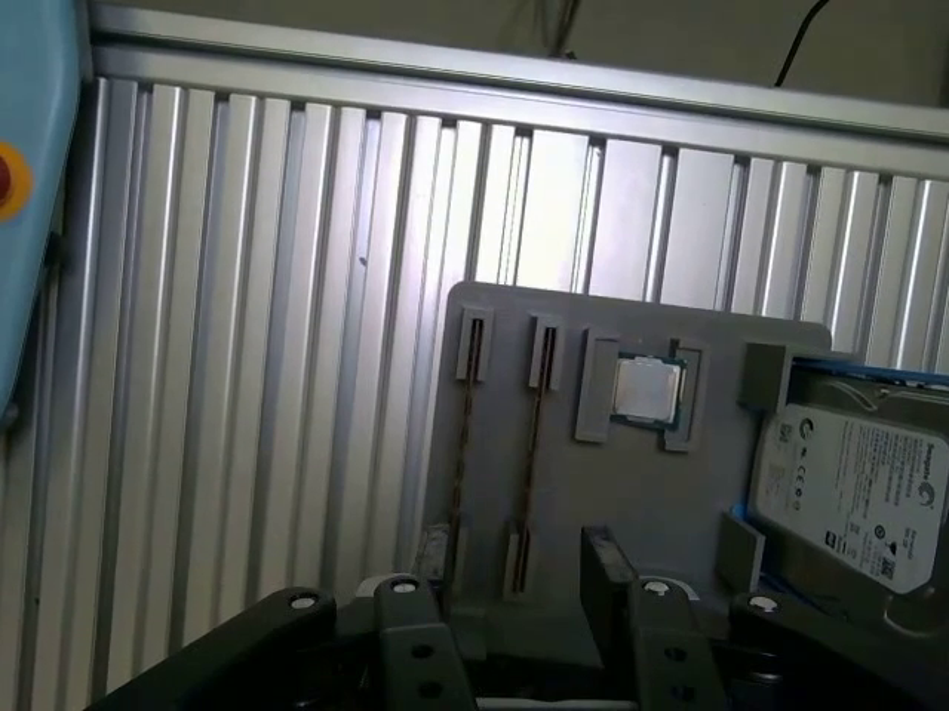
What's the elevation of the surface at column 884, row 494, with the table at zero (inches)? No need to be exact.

~4 inches.

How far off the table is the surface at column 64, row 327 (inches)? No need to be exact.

~0 inches.

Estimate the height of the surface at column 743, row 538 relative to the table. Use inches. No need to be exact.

~1 inch.

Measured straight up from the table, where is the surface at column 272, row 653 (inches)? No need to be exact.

~9 inches.

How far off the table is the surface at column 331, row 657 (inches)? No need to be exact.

~9 inches.

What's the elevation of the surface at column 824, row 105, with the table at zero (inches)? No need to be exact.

~0 inches.

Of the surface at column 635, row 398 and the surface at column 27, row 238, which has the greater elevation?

The surface at column 27, row 238.

